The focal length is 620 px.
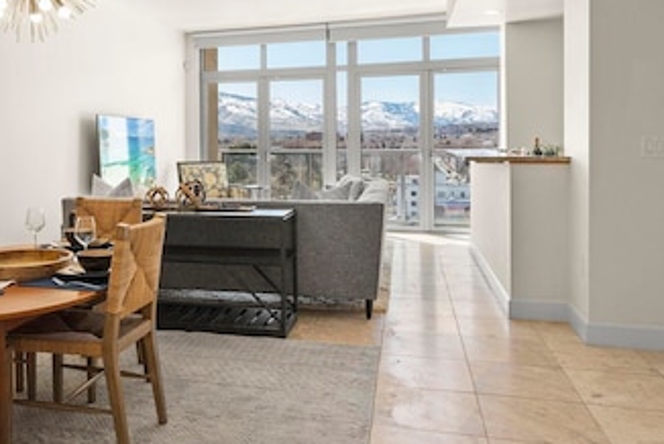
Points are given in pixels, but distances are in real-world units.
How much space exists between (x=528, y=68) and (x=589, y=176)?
2768mm

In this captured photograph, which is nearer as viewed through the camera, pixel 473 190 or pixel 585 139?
pixel 585 139

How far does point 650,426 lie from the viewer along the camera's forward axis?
3.01 metres

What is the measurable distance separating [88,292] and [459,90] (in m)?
7.04

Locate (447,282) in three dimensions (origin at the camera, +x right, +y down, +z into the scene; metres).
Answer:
(0.94, 0.49, 5.72)

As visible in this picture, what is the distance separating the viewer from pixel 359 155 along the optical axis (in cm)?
871

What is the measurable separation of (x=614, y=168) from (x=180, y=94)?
5.98 m

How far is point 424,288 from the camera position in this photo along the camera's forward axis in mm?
5475

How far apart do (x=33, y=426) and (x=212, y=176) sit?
557cm

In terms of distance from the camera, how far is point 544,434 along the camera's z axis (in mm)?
2867

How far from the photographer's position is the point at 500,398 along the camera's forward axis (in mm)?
3211

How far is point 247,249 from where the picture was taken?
4.18 metres

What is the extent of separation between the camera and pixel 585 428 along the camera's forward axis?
9.68 ft

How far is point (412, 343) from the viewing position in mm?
3992

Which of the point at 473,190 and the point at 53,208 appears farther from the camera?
the point at 473,190

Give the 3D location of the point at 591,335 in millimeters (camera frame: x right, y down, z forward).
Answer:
(1469, 633, 4078)

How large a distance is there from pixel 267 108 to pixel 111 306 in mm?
6923

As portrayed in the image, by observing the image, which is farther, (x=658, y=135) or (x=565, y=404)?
(x=658, y=135)

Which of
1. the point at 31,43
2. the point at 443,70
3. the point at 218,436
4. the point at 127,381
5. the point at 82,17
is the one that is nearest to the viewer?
the point at 218,436

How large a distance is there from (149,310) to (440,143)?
6.44 m

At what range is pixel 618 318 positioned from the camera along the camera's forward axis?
4.07 m

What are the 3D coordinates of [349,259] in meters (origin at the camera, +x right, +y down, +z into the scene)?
(0.09, 0.25, 4.45)

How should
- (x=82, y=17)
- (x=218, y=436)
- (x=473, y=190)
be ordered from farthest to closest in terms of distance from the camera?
(x=473, y=190) → (x=82, y=17) → (x=218, y=436)
